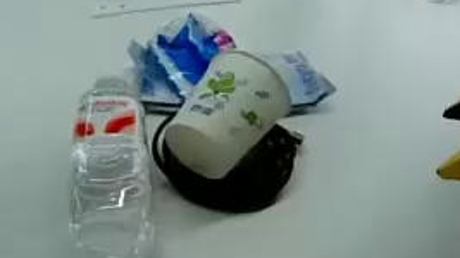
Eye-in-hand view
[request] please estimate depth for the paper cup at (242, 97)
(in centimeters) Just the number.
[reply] 25.1
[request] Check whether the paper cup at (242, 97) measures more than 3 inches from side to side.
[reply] No.
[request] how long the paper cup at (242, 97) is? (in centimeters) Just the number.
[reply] 9.7
